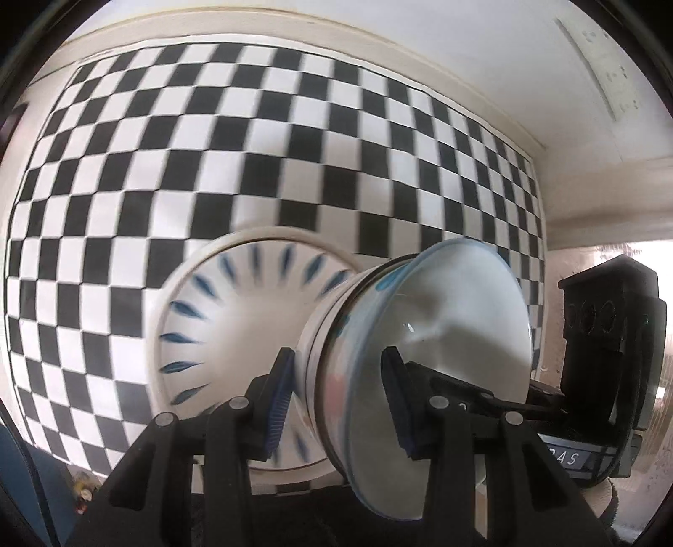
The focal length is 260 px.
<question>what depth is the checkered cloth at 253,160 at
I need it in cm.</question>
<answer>21.0</answer>
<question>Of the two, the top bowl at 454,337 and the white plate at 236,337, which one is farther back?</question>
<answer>white plate</answer>
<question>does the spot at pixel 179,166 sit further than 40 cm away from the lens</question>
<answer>No.</answer>
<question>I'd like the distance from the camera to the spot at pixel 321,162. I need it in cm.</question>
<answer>23.3</answer>
